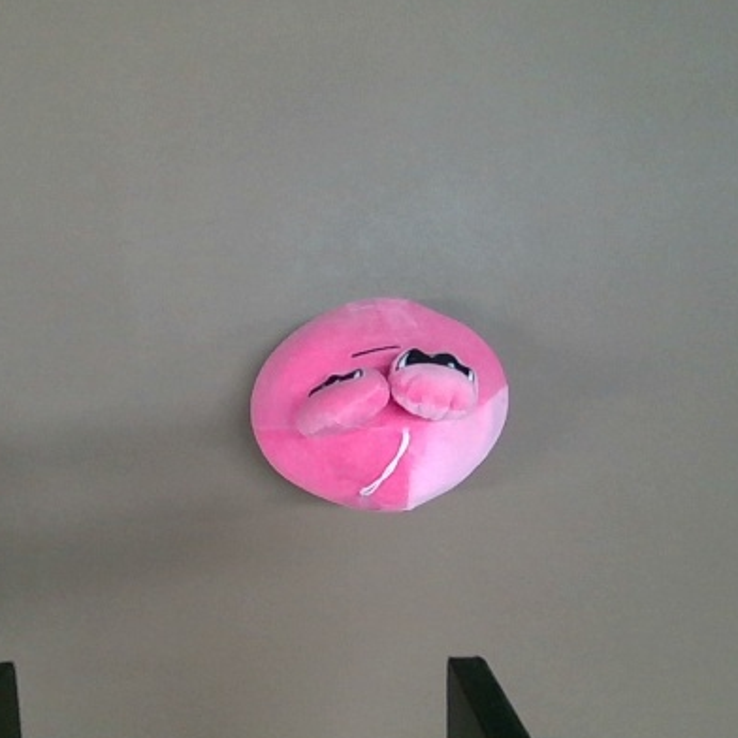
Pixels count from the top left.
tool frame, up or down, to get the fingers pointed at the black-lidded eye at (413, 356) It's up in the gripper's frame.
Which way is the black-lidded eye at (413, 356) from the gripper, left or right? right
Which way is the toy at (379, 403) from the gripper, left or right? right
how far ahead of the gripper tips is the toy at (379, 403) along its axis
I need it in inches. The toy at (379, 403): 11.2in.
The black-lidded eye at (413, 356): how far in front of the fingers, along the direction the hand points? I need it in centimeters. Close to 30.1cm.
